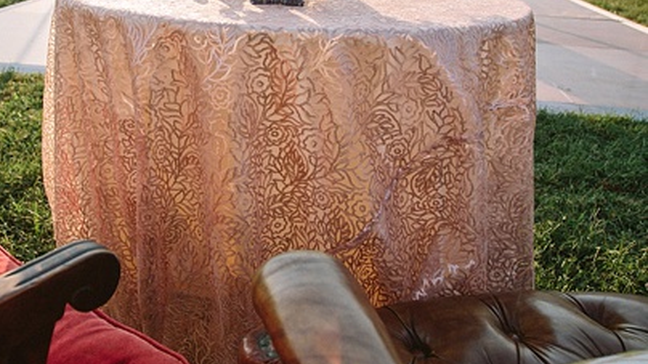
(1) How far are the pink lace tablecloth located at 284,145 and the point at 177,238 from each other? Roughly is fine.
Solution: approximately 254 millimeters
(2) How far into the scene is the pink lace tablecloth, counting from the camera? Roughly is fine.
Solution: approximately 1118 millimeters
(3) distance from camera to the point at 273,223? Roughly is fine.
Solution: approximately 1146 millimeters
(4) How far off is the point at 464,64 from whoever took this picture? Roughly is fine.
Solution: approximately 1147 millimeters
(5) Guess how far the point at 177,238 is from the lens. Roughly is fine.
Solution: approximately 1200 millimeters
